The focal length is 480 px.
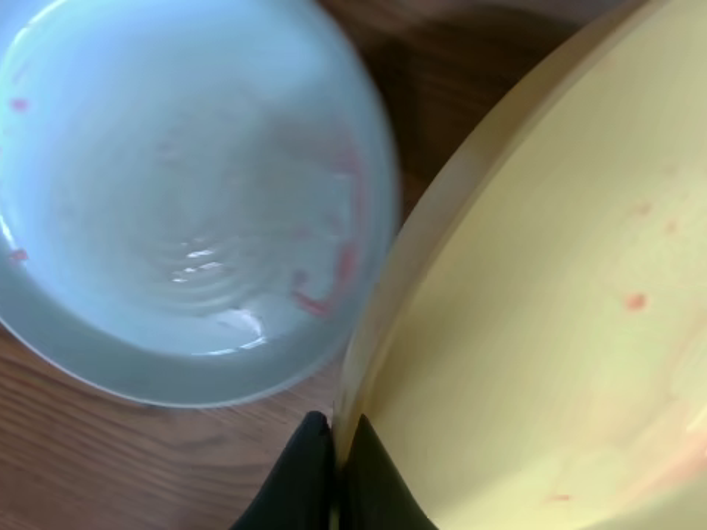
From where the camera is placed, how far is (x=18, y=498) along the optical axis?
269 millimetres

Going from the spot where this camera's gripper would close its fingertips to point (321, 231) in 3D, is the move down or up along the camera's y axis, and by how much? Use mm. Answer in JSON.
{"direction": "up", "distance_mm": 48}

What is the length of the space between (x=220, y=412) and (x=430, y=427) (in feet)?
0.529

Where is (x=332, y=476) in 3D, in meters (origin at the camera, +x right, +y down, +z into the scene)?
(-0.003, 0.033, 0.075)

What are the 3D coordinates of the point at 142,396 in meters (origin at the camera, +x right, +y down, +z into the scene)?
(-0.098, 0.061, 0.217)

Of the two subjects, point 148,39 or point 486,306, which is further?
point 148,39

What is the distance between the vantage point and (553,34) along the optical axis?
0.179 meters

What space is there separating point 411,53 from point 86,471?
27.1cm

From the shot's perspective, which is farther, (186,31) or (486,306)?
(186,31)

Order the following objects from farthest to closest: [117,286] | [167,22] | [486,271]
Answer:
1. [117,286]
2. [167,22]
3. [486,271]

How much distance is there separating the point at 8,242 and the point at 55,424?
104 millimetres

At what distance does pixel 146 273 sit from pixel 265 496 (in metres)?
0.176

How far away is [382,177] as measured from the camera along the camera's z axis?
0.651 feet

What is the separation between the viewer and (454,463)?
0.116m

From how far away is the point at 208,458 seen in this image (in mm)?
249

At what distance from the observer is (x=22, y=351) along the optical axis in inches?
9.36

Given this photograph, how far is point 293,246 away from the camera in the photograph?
0.209 meters

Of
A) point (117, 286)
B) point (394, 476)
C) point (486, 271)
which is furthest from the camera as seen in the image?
point (117, 286)

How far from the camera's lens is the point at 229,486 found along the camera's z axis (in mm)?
254

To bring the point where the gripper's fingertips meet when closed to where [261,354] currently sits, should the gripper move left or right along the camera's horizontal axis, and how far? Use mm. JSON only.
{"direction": "left", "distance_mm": 38}

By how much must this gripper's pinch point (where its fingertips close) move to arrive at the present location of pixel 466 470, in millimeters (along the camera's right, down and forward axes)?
(32, 17, 24)

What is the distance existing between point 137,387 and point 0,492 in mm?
139

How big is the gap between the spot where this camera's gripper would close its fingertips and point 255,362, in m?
0.134

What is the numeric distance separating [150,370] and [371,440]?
0.176 m

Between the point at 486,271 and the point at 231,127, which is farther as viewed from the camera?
the point at 231,127

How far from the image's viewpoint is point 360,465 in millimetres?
70

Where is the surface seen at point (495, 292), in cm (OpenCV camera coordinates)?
(3.0, 0.6, 10.2)
